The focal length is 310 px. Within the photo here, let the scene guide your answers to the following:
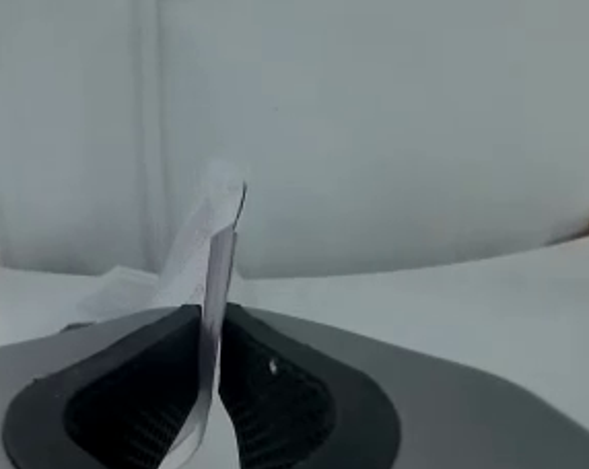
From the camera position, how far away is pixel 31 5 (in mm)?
262

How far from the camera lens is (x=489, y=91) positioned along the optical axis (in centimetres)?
51.7

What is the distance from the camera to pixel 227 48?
1.229 ft

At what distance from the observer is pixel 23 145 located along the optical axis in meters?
0.338

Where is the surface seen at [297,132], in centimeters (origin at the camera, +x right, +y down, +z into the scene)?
(0.8, -14.8, 44.6)

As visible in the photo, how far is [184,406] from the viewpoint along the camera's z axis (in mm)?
98

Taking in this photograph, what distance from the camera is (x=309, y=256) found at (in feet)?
1.719

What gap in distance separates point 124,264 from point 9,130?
0.284 metres

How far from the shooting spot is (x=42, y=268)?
415 millimetres

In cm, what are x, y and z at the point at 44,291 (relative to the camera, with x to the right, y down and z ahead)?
(-29.4, 8.6, 30.7)

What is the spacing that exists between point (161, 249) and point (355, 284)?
283 mm

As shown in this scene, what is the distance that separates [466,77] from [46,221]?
2.453 ft

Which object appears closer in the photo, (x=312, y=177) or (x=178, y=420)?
(x=178, y=420)

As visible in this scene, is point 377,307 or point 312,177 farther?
point 312,177

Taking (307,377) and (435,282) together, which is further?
(435,282)

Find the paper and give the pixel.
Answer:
(215,254)

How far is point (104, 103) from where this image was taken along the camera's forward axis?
0.354m

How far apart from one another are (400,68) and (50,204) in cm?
59.6
